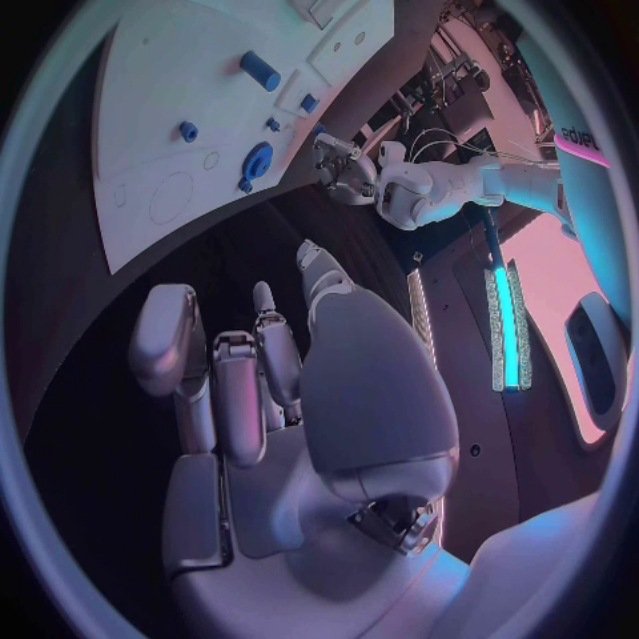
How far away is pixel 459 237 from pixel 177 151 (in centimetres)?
335.9

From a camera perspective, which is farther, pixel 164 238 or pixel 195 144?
pixel 164 238

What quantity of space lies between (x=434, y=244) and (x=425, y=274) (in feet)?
1.590

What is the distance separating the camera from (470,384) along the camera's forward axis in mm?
1191

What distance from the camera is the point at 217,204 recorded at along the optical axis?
0.259 metres

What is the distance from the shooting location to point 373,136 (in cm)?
121.2

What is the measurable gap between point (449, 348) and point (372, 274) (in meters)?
1.046

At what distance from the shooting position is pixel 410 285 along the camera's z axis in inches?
107.94

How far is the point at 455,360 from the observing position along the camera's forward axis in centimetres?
143.2

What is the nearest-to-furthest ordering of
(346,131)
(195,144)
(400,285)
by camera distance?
(195,144) → (346,131) → (400,285)

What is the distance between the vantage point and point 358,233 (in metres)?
1.751

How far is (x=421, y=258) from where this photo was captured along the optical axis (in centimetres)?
271.5

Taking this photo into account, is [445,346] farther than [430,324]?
No

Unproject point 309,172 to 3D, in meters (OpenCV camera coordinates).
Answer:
(-0.016, -0.422, 0.564)

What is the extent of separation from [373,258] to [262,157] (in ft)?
5.752

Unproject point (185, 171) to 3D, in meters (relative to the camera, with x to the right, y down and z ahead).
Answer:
(-0.147, -0.137, 0.149)

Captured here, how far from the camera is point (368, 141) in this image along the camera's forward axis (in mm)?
1259

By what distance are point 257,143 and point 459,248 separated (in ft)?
9.891

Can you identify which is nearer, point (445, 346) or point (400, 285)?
point (445, 346)

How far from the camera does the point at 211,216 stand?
0.940 feet

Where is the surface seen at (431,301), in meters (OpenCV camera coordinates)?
(1.596, -0.196, 2.132)

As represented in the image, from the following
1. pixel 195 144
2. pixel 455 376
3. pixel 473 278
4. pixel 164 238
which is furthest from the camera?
pixel 473 278

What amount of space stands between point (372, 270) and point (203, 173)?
5.392 feet
